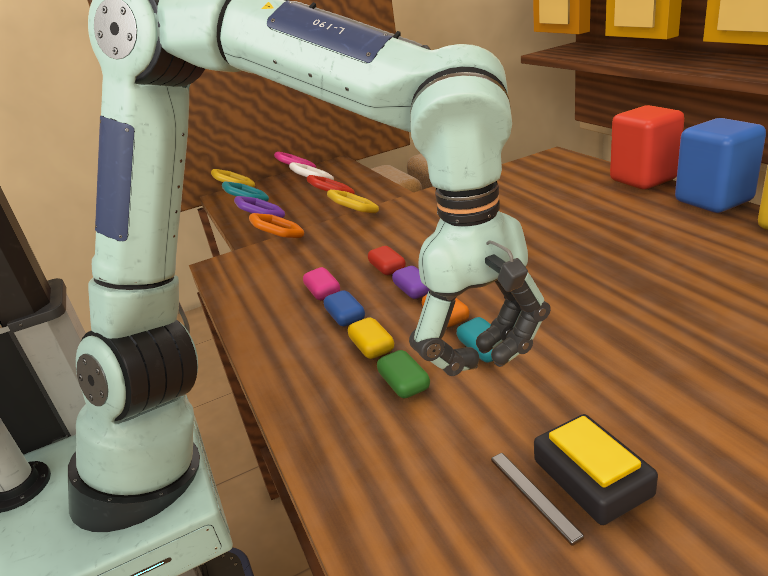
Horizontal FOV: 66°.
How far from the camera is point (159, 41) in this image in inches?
23.17

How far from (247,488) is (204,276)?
0.788 m

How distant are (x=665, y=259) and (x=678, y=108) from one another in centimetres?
159.9

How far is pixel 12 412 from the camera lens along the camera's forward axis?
0.896 metres

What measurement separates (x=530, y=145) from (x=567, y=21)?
1.021 m

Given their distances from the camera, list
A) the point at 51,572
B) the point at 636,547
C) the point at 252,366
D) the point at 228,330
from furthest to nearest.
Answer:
the point at 228,330 > the point at 252,366 > the point at 51,572 > the point at 636,547

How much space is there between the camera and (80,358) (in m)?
0.727

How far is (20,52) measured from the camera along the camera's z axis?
2.258 metres

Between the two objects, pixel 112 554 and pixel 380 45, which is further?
pixel 112 554

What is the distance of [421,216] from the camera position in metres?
1.578

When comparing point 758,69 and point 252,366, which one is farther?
point 758,69

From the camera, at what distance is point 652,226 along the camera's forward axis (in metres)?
1.333

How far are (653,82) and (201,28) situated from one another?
8.130 feet

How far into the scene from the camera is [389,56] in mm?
505

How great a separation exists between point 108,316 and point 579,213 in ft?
3.683

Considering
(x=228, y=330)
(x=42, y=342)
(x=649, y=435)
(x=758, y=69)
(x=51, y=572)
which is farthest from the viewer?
(x=758, y=69)

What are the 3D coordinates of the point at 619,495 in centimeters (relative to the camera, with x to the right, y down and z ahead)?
(27.3, 24.1, 68.4)

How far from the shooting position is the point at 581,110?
117.84 inches

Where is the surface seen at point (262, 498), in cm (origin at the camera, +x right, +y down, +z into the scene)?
(-37.7, 65.4, 183.3)

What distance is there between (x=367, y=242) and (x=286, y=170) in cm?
76.7

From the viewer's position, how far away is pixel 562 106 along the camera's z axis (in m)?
3.473

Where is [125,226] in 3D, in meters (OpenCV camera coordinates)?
(-0.291, -0.069, 0.664)

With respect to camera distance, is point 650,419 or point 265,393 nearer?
point 650,419
